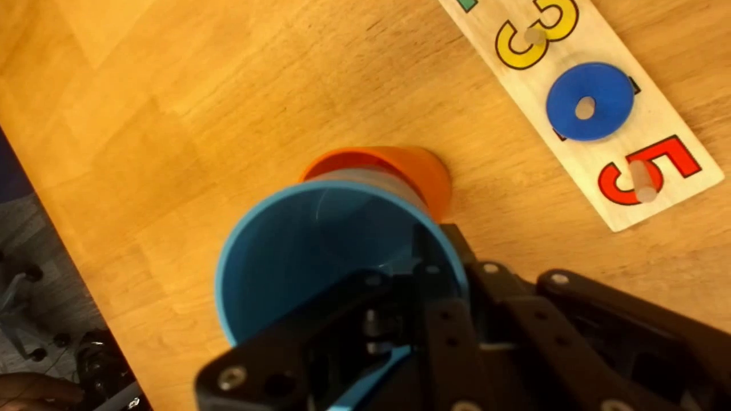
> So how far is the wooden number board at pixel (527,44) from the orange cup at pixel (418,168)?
85 mm
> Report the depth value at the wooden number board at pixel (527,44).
216 mm
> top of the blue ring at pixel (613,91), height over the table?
22 mm
